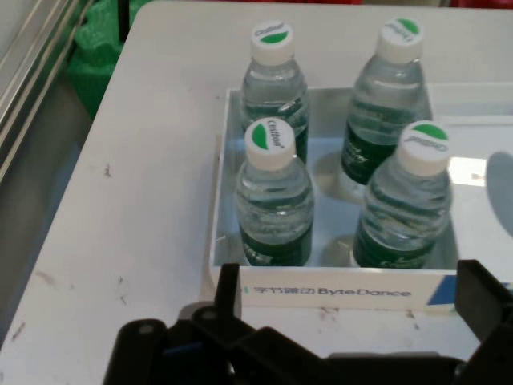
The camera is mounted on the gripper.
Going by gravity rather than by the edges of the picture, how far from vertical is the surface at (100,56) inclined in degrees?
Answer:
15
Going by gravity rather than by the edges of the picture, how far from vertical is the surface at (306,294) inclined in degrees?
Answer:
0
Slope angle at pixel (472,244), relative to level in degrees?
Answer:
4
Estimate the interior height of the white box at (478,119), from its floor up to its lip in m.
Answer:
0.078
